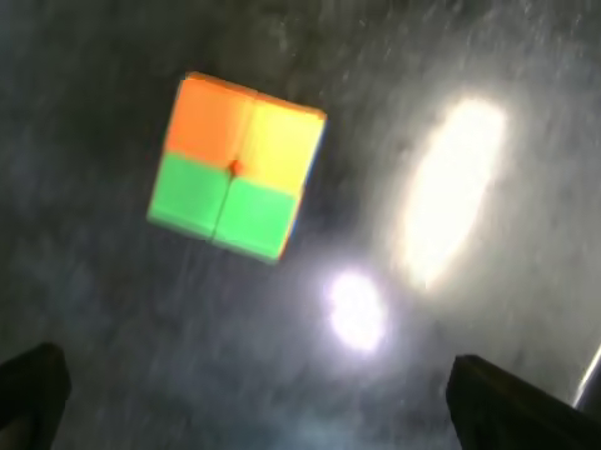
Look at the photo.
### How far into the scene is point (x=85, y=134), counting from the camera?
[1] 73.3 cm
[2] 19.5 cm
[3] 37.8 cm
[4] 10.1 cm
2

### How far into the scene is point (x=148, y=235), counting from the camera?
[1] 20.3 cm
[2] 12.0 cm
1

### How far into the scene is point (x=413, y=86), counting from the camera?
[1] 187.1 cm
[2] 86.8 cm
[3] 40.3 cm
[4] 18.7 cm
4

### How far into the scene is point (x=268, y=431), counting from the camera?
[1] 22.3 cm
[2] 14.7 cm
1

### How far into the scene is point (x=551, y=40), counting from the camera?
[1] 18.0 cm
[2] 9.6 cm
1

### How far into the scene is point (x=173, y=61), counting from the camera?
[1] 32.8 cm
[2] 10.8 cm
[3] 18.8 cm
3

